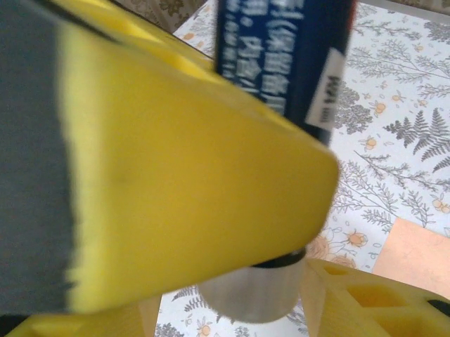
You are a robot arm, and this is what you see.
### How far is the navy-and-white plastic glue stick from where the fingertips are?
A: 76 millimeters
B: 39 millimeters
A: 76 millimeters

